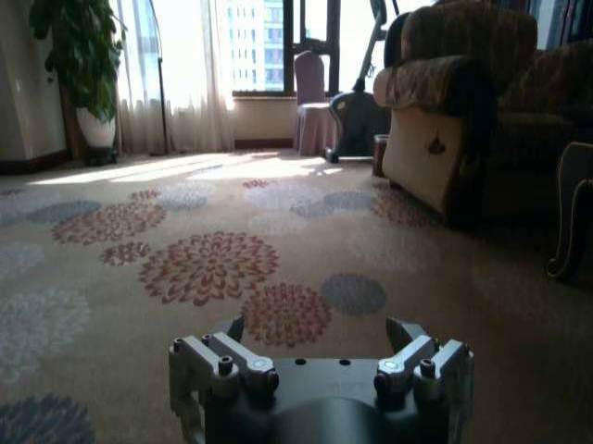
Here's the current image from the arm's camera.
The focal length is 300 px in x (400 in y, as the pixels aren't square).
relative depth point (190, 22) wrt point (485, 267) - 2.10 m
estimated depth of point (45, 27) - 2.55 m
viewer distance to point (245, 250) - 1.40 m
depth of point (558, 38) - 2.90 m
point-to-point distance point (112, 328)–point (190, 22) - 3.21 m
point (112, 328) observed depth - 0.94 m
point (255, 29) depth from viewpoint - 3.71 m
